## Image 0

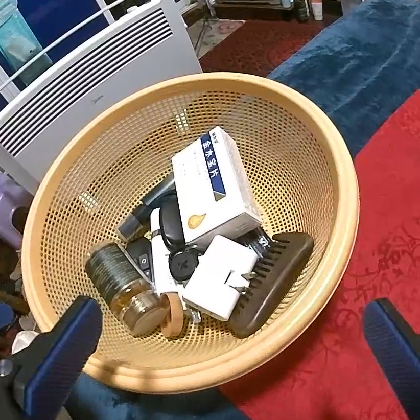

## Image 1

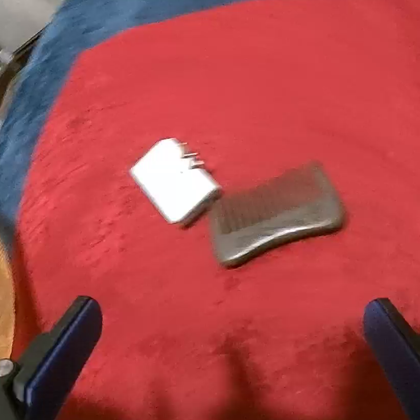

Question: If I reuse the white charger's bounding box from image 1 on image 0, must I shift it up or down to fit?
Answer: Down

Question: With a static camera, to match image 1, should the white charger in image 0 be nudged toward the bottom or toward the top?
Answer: Toward the top

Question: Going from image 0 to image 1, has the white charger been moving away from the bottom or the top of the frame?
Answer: The bottom

